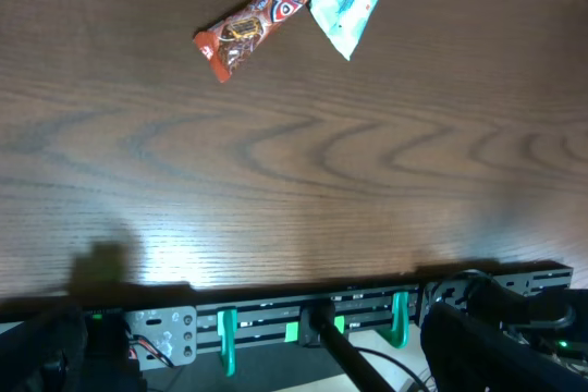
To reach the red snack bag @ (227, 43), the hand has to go left.
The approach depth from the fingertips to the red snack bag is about 31cm.
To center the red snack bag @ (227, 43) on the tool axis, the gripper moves 3cm left and 6cm up.
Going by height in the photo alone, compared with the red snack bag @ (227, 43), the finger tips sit lower.
